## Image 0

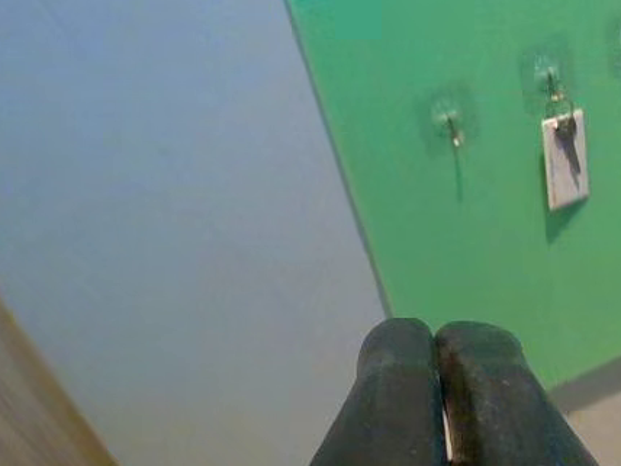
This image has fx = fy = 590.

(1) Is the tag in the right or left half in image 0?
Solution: right
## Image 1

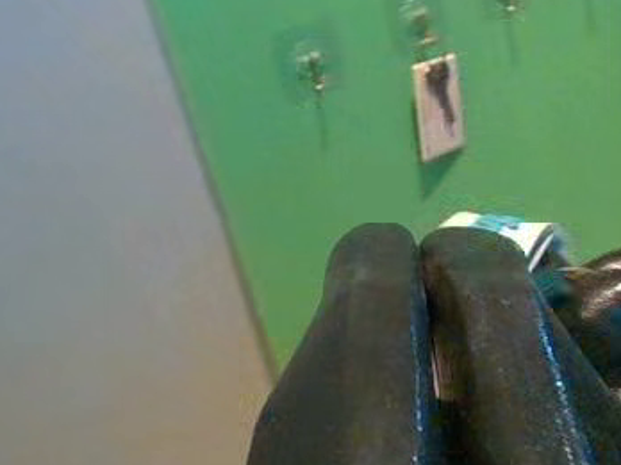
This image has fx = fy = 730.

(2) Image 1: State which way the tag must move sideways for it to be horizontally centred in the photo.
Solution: left
